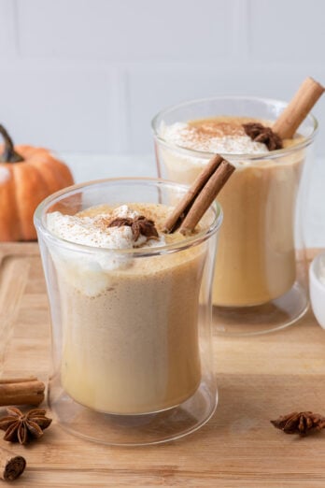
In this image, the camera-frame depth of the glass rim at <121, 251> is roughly 603 mm.
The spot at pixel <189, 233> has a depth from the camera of 635 mm.
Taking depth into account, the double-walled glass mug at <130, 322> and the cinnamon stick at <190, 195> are 68 mm apart.
